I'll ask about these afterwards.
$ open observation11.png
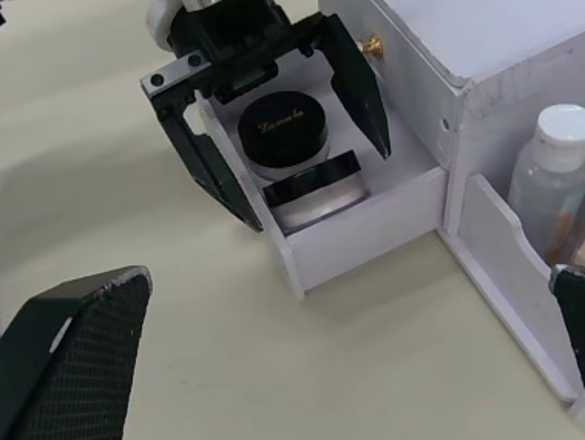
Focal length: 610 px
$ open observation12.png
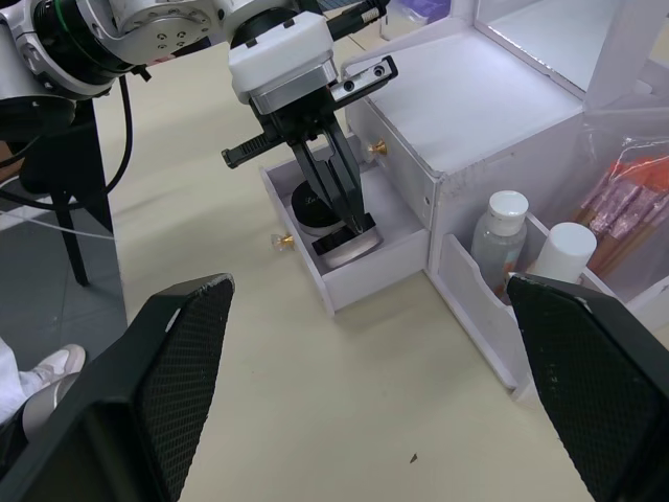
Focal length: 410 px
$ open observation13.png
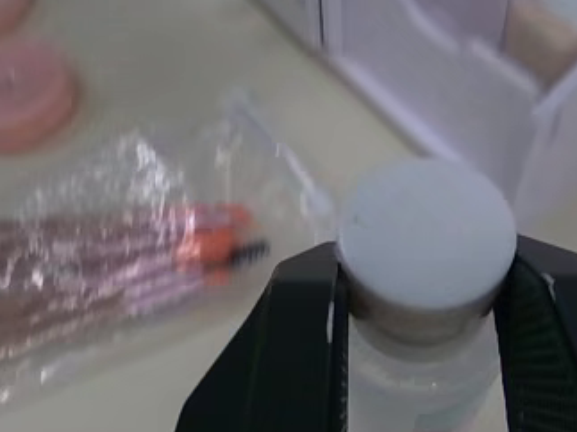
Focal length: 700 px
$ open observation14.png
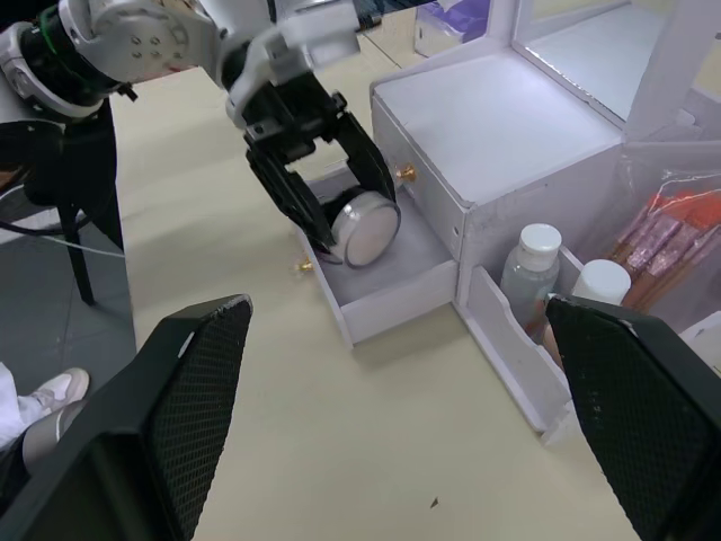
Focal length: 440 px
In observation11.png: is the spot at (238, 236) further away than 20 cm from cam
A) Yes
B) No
A
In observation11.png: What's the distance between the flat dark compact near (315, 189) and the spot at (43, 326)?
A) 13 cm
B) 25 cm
B
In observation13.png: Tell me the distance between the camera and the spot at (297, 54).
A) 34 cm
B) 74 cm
A
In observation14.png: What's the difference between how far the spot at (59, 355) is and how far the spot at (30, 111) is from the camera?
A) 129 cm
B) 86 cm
B
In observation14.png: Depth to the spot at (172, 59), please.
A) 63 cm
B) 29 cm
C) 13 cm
B
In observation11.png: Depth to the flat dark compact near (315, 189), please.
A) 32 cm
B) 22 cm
A
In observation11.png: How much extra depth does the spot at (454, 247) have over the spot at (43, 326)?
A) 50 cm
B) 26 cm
B
